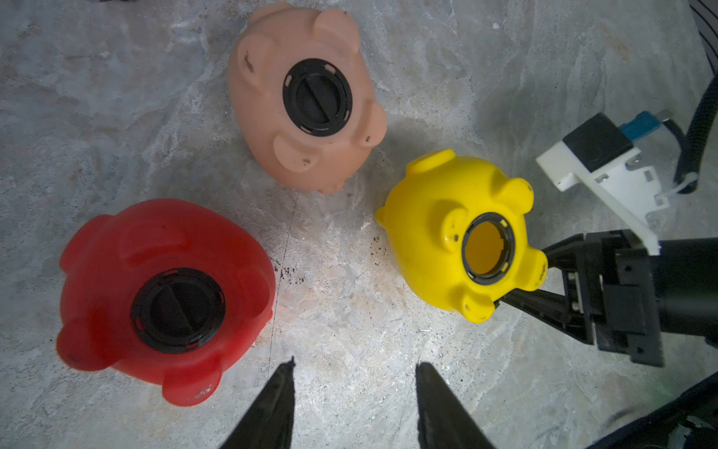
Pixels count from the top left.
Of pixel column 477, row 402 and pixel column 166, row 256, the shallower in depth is pixel column 166, row 256.
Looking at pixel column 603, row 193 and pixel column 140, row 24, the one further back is pixel column 140, row 24.
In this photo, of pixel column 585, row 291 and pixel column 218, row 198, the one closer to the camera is pixel column 585, row 291.
